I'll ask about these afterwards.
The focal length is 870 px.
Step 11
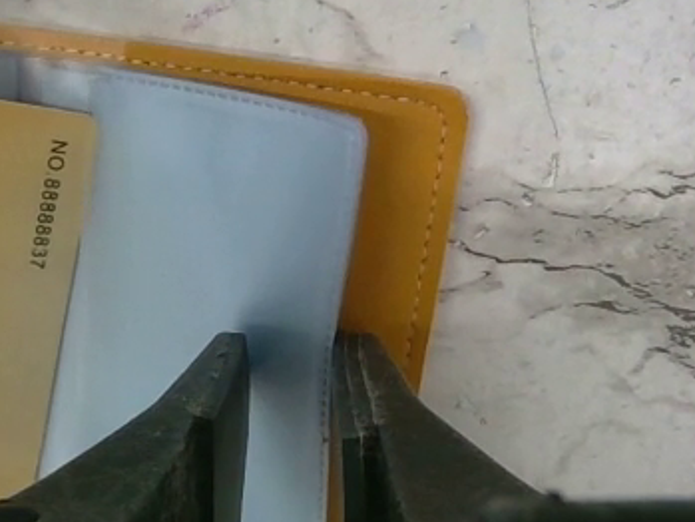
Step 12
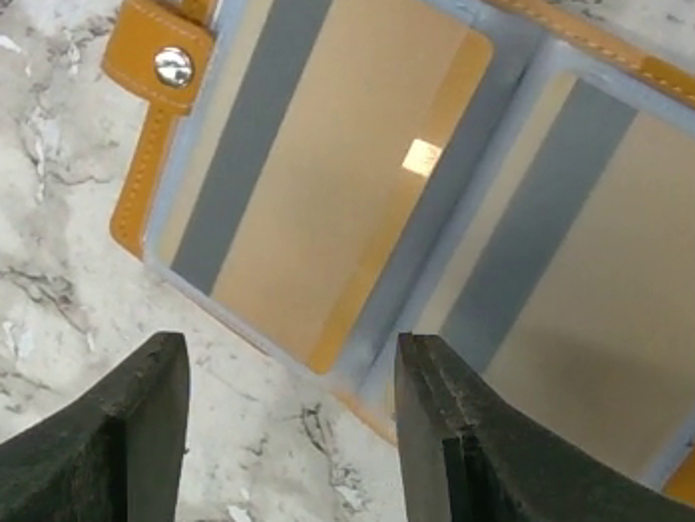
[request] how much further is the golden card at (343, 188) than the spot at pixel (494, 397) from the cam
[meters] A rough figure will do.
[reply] 0.07 m
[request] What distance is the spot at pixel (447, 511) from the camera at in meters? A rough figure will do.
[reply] 0.10 m
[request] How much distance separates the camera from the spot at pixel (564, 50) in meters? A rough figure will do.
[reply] 0.16 m
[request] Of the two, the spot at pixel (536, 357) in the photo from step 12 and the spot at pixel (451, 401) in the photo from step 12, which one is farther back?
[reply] the spot at pixel (536, 357) in the photo from step 12
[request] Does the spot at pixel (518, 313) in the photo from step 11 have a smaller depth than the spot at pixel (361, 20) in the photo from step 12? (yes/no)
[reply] yes
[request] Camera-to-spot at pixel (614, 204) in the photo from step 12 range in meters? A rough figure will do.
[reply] 0.16 m
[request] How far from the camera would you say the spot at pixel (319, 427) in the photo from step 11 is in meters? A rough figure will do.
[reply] 0.16 m
